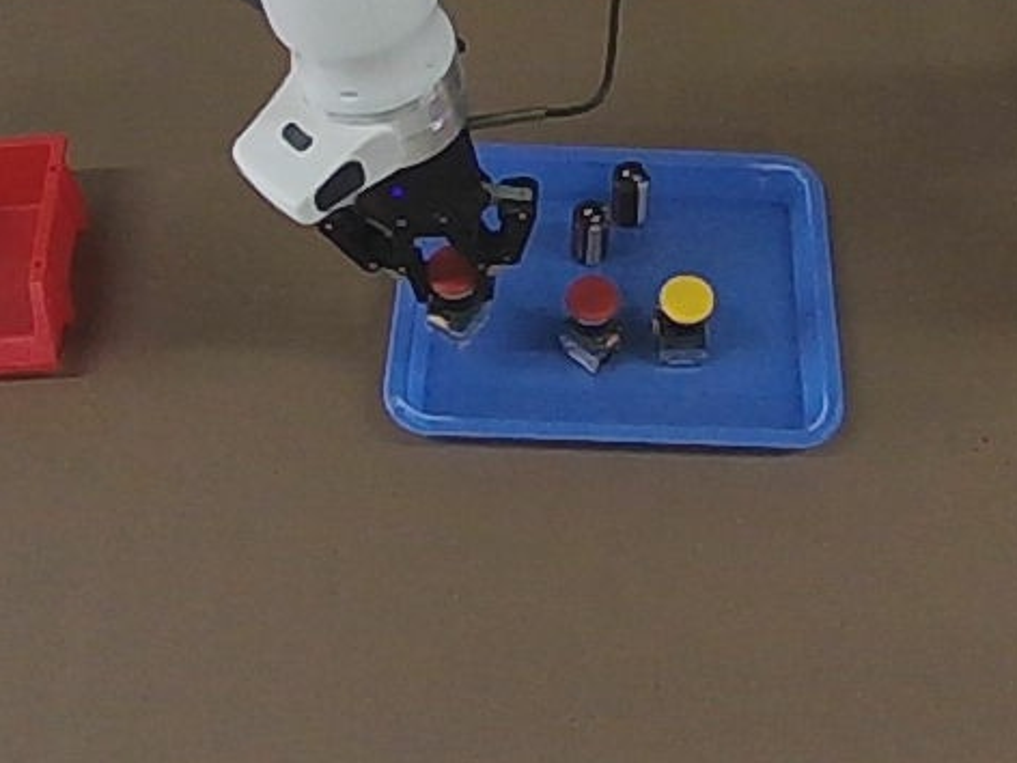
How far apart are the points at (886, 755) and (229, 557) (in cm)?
45.5
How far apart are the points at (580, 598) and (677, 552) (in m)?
0.07
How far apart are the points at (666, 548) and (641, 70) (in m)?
0.45
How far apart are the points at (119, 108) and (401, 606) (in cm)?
51.6
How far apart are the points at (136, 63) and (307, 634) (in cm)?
55.3
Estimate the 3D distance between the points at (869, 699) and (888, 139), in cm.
48.0
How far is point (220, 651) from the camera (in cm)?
87.3
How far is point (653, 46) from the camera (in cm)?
119.9
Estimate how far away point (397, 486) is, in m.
0.94
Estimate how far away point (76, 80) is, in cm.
116.1
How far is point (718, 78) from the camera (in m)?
1.17
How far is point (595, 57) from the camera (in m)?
1.19
